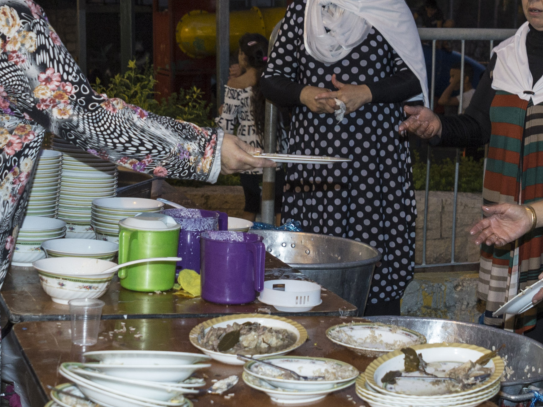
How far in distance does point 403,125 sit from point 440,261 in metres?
2.49

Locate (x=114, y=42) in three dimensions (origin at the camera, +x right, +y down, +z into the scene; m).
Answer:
(-2.35, -2.40, 14.12)

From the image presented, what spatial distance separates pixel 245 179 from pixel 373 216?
2.85m

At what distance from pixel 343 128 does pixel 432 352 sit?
76.8 inches

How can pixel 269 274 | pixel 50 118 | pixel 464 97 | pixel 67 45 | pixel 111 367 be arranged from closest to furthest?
1. pixel 111 367
2. pixel 50 118
3. pixel 269 274
4. pixel 464 97
5. pixel 67 45

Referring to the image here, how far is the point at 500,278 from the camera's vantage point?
3882mm

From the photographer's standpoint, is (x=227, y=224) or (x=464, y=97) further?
(x=464, y=97)

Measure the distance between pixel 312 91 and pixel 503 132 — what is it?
2.49ft

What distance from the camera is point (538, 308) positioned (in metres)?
3.73

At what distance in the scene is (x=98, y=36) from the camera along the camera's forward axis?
14.0 metres

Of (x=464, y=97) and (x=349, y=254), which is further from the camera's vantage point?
(x=464, y=97)

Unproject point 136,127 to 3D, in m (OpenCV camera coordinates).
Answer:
(-0.35, -0.20, 2.43)

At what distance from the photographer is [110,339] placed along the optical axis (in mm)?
2295

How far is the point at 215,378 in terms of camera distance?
6.79ft

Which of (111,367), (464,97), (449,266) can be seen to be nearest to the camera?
(111,367)

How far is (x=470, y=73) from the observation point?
10.1 meters

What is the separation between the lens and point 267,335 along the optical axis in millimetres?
2283

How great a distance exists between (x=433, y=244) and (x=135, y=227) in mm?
4082

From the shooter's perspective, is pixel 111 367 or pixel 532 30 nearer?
pixel 111 367

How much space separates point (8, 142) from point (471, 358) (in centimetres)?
123

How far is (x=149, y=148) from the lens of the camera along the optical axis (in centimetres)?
247

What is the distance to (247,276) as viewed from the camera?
2610 mm

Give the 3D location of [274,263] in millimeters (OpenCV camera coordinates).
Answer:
(8, 185, 3017)
